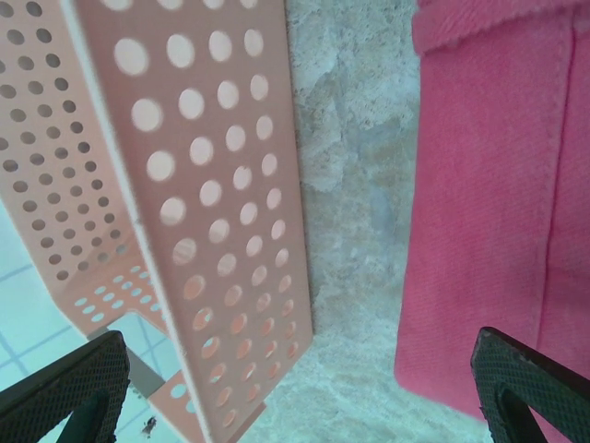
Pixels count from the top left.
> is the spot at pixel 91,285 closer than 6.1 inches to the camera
No.
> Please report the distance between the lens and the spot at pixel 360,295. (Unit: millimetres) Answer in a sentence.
The camera sees the spot at pixel 360,295 at a depth of 177 millimetres.
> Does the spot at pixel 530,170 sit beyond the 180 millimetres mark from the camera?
No.
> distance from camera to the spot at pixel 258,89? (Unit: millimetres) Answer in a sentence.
Along the camera's viewing axis, the spot at pixel 258,89 is 131 millimetres out.
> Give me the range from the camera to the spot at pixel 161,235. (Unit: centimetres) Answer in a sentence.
In this image, the depth of the spot at pixel 161,235 is roughly 10.8 centimetres.
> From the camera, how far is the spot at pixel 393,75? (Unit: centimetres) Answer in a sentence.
Seen from the camera, the spot at pixel 393,75 lies at a depth of 12.2 centimetres.
